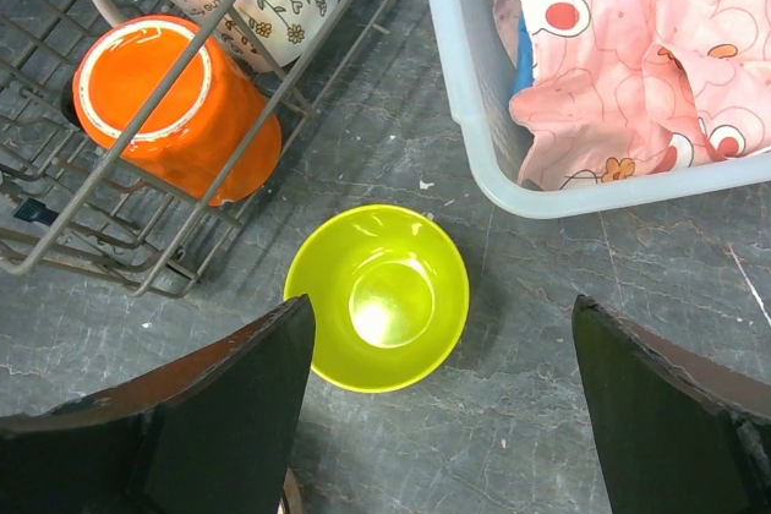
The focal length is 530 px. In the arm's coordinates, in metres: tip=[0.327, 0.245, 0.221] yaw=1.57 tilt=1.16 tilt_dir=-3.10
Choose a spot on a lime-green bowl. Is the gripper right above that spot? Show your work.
Lime-green bowl: pixel (378, 297)
Where the gripper would land: (480, 358)
Offset right in the image ≈ -0.068 m
Offset up in the image ≈ 0.040 m
Image right, in the arm's axes = (cos(yaw), sin(yaw)) = (cos(1.57), sin(1.57)) = (0.001, 1.000)
Image up, in the arm's axes = (-sin(yaw), cos(yaw)) = (-1.000, 0.001)
Move = offset right × image right + offset up × image up = -0.068 × (0.001, 1.000) + 0.040 × (-1.000, 0.001) = (-0.040, -0.068) m
New position = tip + move = (0.327, 0.245) + (-0.040, -0.068) = (0.287, 0.177) m
Length of the move = √((-0.040)² + (-0.068)²) = 0.079 m
Lined up (within 0.02 m)? 0.079 ≥ 0.02, so no
